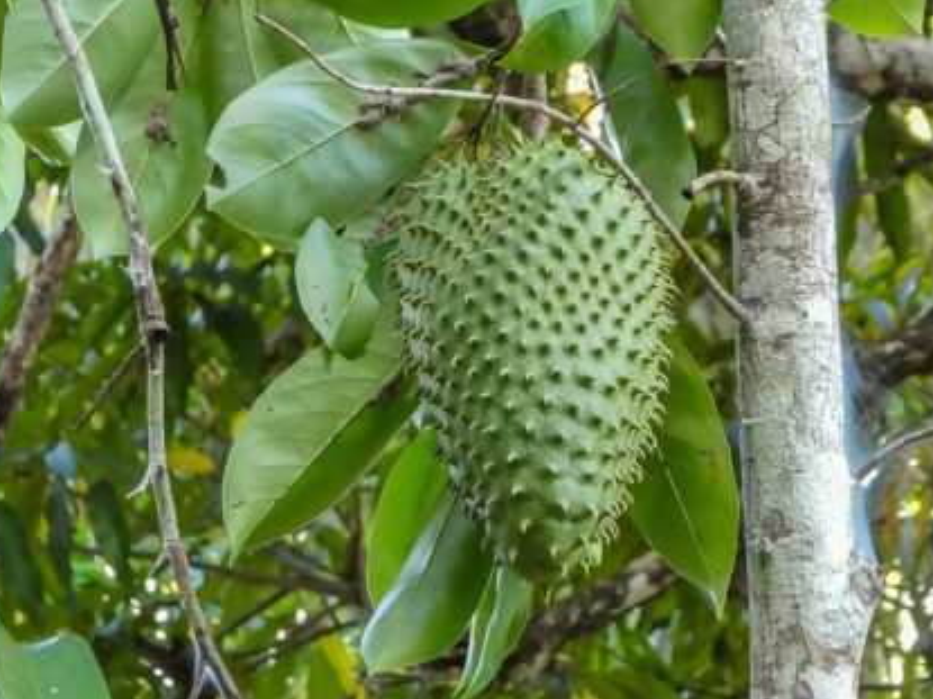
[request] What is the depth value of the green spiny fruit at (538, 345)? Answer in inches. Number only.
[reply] 51.0
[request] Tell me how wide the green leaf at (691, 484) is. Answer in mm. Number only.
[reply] 49
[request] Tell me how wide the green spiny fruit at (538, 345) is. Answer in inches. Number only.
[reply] 4.6
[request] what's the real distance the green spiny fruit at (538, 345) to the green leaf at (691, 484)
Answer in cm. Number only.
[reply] 15.4
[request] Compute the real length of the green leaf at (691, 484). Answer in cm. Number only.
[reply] 13.4
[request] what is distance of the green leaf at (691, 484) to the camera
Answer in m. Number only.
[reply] 1.407
